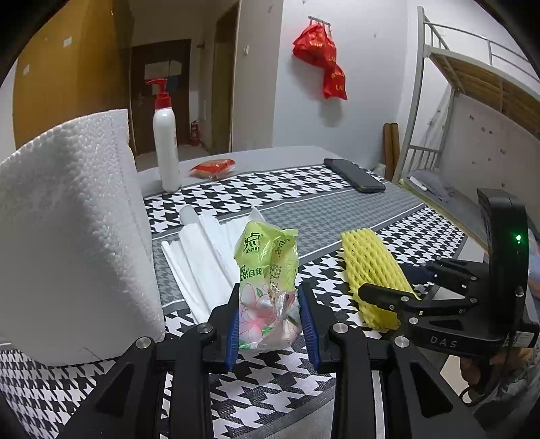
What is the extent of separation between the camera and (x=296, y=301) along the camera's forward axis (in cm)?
11.0

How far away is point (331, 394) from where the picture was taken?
114 mm

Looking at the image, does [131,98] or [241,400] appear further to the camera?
[131,98]

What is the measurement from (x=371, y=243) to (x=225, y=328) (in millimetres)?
188

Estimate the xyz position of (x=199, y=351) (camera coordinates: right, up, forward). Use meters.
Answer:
(-0.026, -0.042, 0.063)

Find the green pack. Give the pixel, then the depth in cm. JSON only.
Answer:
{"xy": [268, 270], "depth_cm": 11.3}

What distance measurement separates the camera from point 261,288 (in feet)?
0.337

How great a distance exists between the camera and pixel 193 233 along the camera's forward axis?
0.222 metres

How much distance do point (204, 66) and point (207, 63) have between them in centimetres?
17.3

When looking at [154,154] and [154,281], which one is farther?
[154,154]

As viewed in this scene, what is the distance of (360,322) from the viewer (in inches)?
6.49

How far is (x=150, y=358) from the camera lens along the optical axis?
56 millimetres

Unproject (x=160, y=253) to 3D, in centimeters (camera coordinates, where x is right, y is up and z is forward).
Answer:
(-12.8, -2.1, 21.6)

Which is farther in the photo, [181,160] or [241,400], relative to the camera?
[181,160]

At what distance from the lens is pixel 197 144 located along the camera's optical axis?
3.233m

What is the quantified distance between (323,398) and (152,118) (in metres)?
3.936

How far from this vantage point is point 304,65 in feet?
3.478

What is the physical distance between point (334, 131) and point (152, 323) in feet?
5.880
